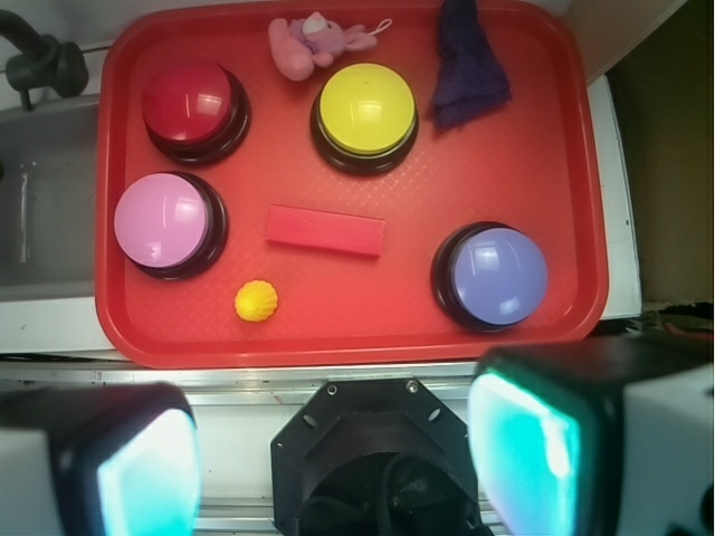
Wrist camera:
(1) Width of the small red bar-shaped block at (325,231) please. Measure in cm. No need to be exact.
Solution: Roughly 3 centimeters.
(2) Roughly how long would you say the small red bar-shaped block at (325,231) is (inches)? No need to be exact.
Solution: 4 inches, roughly.
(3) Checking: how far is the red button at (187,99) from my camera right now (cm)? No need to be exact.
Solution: Approximately 27 centimeters.
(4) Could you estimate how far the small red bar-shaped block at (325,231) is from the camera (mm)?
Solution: Close to 282 millimeters.
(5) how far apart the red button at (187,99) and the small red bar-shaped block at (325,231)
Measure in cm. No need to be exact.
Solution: Looks like 14 centimeters.
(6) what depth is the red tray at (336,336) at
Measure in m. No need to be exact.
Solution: Maybe 0.29 meters.
